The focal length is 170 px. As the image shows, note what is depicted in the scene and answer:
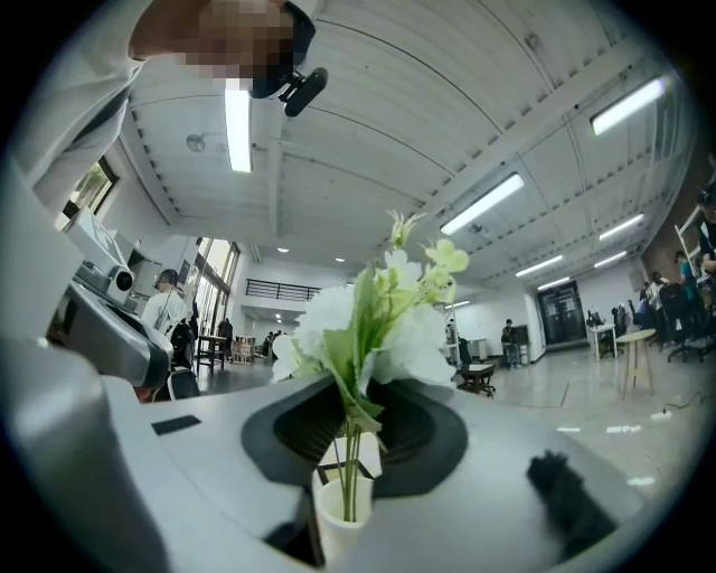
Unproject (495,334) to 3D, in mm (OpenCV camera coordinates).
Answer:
(4478, 1544, 4595)

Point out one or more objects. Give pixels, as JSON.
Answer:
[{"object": "vase", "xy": [340, 518]}]

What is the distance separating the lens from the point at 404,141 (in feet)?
4.448

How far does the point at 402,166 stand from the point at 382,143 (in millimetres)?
360

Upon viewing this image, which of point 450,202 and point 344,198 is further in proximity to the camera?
point 344,198

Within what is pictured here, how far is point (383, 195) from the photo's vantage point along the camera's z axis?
206.9 cm

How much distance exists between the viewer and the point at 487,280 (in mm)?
4595

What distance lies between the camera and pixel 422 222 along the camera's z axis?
2.277 metres

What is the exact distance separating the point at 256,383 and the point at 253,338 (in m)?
2.743

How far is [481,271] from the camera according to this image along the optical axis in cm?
420.5

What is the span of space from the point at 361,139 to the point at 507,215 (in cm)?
258.4

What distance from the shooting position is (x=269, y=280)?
6.083m

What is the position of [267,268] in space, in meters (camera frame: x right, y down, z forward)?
(-3.606, -0.764, 6.112)

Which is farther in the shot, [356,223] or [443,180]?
[356,223]

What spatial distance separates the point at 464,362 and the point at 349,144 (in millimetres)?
3980

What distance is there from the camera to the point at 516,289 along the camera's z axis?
401.1 cm

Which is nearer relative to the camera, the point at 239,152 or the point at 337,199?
the point at 239,152

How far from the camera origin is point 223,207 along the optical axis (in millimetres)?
2048
